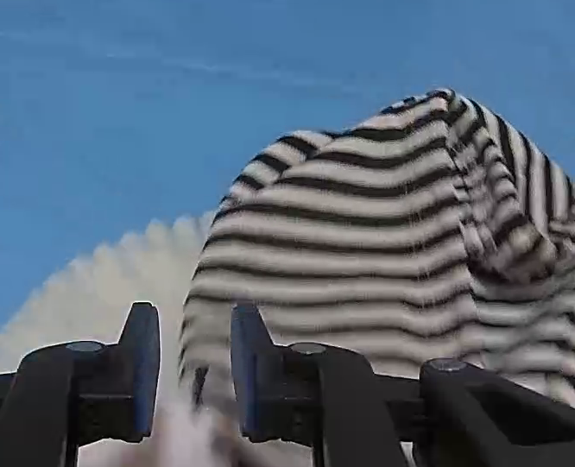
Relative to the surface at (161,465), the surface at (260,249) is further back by 9.4 cm.
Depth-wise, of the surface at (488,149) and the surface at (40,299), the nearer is the surface at (40,299).
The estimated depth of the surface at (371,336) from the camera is 28.4 cm.
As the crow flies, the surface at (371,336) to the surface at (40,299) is 15.1 cm.
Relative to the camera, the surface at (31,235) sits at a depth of 29.8 cm.
